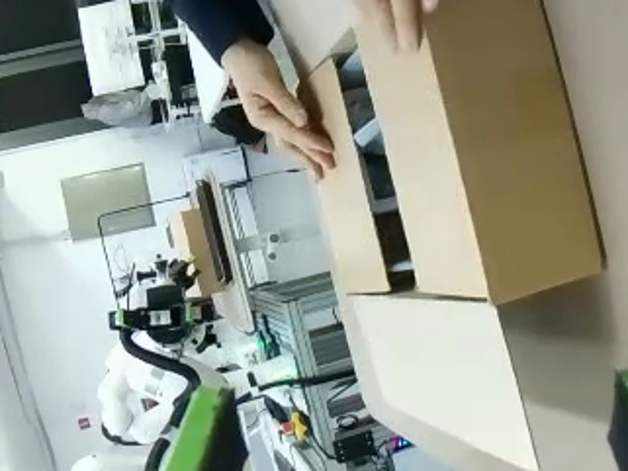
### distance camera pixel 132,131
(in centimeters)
490.0 centimeters

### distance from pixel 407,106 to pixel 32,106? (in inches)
189.1 inches

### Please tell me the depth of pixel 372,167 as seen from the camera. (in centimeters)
66.9 centimeters

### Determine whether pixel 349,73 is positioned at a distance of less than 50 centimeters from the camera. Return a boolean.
false

